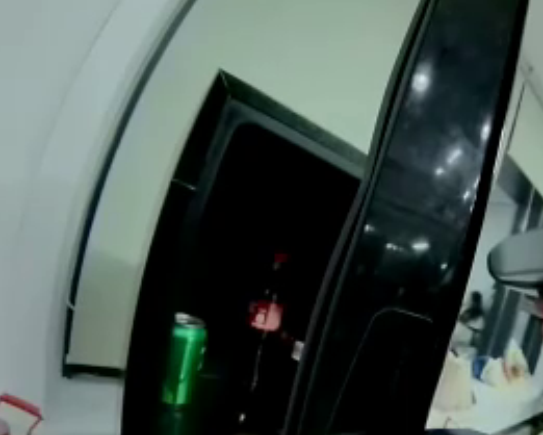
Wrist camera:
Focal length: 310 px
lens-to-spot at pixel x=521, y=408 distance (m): 1.85
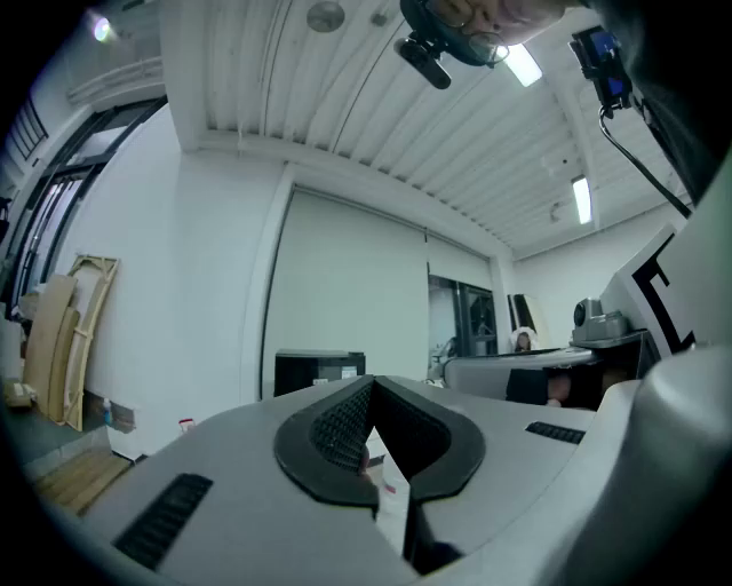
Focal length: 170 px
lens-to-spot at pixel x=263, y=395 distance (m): 1.10
